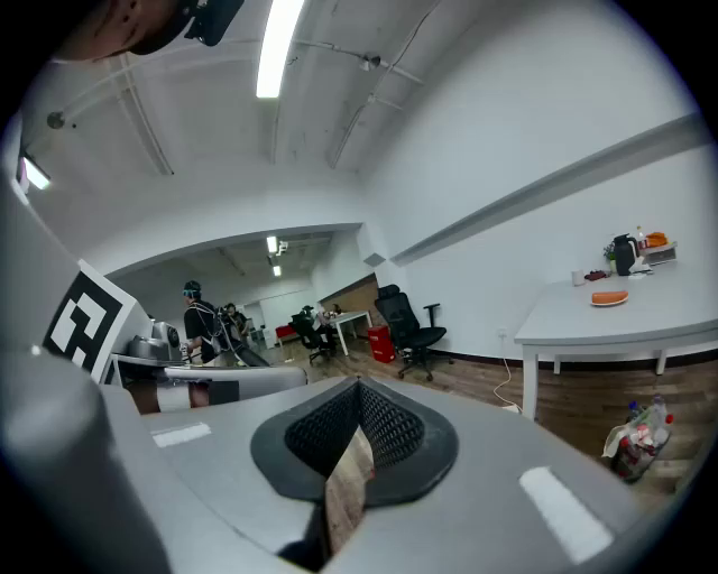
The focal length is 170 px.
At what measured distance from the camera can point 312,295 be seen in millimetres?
5583

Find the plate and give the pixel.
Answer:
(608, 304)

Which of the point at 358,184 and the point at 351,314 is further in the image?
the point at 351,314

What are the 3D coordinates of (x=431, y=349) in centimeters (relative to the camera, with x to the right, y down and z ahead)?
(92.1, 79.2, 199.8)

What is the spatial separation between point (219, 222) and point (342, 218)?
4.929 ft

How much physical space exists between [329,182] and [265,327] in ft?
15.220

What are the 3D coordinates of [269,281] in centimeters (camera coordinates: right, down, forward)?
(-290.3, -17.2, 515.1)

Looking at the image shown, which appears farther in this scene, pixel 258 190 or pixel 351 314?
pixel 351 314

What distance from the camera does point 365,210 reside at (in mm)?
2301

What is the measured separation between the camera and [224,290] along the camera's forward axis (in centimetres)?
456.1

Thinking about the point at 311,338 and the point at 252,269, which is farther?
the point at 252,269

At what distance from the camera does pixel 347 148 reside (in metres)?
1.925

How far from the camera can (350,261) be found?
10.629 feet

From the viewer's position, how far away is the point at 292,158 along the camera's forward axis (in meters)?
1.945

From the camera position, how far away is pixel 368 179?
220.5cm

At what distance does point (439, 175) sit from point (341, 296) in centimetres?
330.0

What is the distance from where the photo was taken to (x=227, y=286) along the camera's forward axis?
15.129 ft

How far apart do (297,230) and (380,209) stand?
111.3 centimetres
